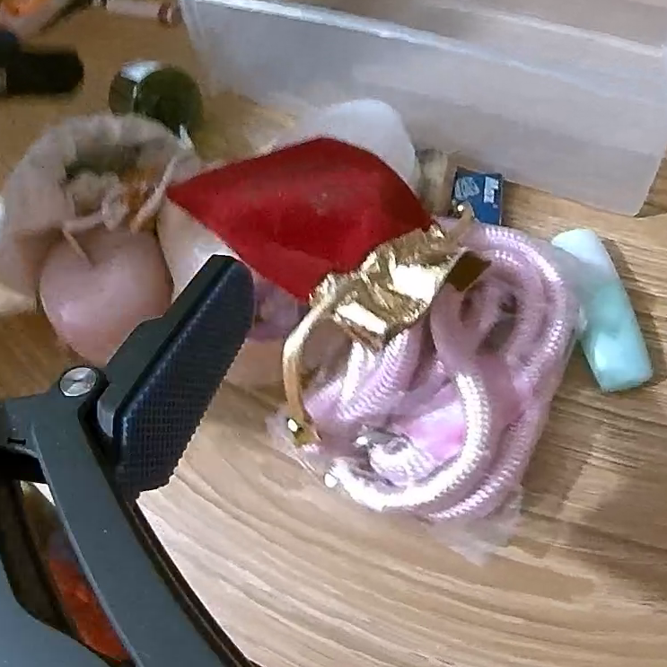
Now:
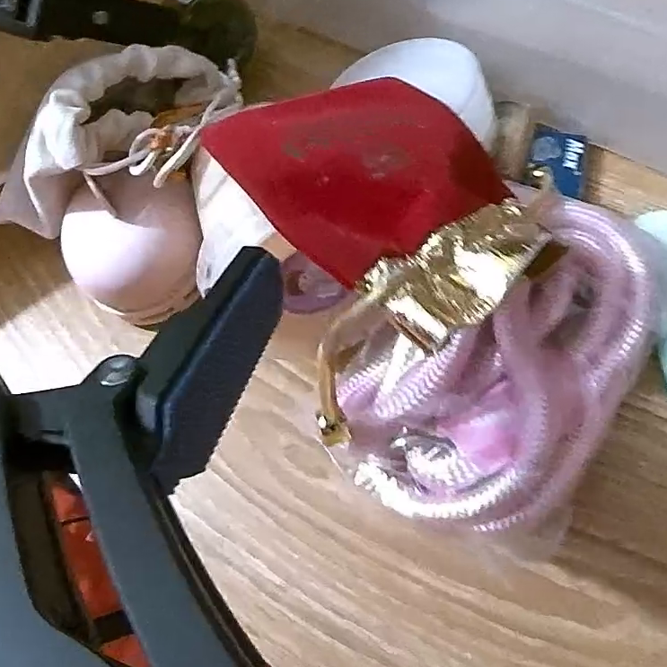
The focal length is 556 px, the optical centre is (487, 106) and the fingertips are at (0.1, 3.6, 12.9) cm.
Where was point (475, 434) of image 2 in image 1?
[427, 429]
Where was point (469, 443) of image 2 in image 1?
[422, 437]
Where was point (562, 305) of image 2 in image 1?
[491, 314]
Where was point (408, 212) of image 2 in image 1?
[348, 237]
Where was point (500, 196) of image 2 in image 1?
[427, 224]
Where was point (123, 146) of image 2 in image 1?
[96, 204]
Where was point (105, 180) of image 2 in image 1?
[81, 235]
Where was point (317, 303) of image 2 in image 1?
[278, 330]
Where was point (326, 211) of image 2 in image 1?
[279, 240]
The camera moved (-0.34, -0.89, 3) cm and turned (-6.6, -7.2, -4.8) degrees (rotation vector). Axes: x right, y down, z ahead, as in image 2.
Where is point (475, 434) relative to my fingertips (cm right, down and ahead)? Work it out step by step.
Same point in image 1: (427, 429)
Lens distortion: significant, but it mostly cancels in the depth
Without the rotation = (427, 429) rotated by (6.6, 7.2, 4.8) degrees = (476, 343)
Parallax in y = 343 - 434 = -91 px
Pixels from centre = 343 - 106 = 237 px
Depth = (focal length * move down - pixels from centre * move ahead) / parallax = (556 * (-0.89) - 237 * 3) / (-91) = (-494.84 - 711) / (-91) = -1205.84 / (-91) = 13.3 cm
Right of the camera ≈ -0.3 cm
Down from the camera ≈ 9.0 cm
Offset = (right, down, depth) - fingertips = (-0.3, 9.0, 13.3) - (0.1, 3.6, 12.9) = (-0.4, 5.4, 0.4) cm
Between the fingers? no
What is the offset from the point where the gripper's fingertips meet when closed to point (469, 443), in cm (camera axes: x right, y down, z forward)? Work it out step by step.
Same point in image 1: (422, 437)
Lens distortion: significant, but it mostly cancels in the depth
Without the rotation = (422, 437) rotated by (6.6, 7.2, 4.8) degrees = (471, 350)
Parallax in y = 350 - 443 = -93 px
Pixels from centre = 350 - 106 = 244 px
Depth = (focal length * move down - pixels from centre * move ahead) / parallax = (556 * (-0.89) - 244 * 3) / (-93) = (-494.84 - 732) / (-93) = -1226.84 / (-93) = 13.2 cm
Right of the camera ≈ -0.5 cm
Down from the camera ≈ 9.2 cm
Offset = (right, down, depth) - fingertips = (-0.5, 9.2, 13.2) - (0.1, 3.6, 12.9) = (-0.6, 5.6, 0.3) cm
Between the fingers? no
